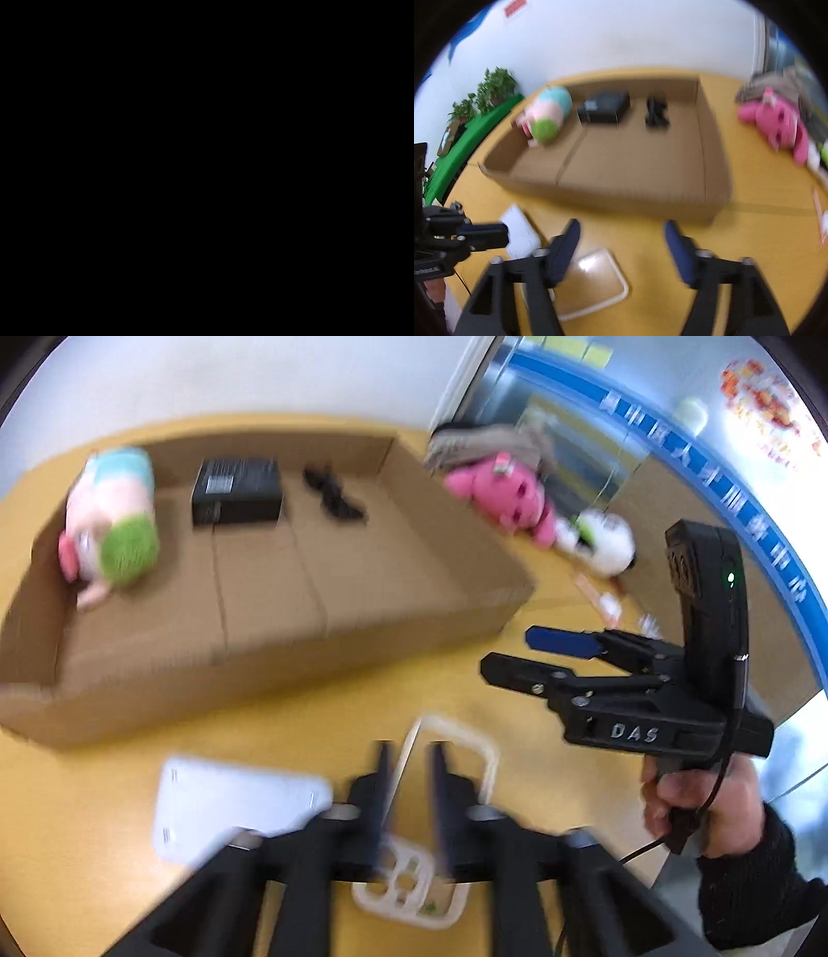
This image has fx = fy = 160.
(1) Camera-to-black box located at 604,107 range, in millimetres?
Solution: 333 mm.
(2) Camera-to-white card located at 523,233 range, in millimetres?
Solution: 198 mm.
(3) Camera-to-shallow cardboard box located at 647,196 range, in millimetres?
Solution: 148 mm.
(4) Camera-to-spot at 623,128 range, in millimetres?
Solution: 341 mm.
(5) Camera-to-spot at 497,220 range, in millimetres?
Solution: 248 mm.
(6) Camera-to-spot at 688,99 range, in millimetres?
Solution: 362 mm.
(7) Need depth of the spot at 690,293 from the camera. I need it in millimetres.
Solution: 142 mm.
